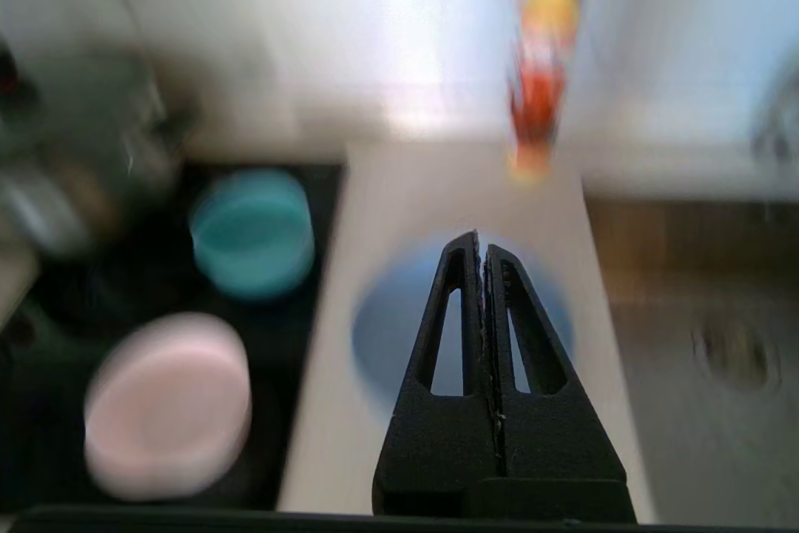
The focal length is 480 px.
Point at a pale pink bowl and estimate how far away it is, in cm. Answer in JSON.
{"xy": [167, 406], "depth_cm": 42.3}
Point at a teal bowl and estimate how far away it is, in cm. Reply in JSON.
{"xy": [249, 223], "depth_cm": 53.2}
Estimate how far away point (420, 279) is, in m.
0.500
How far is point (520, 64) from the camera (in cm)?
50.3
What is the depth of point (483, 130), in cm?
67.4
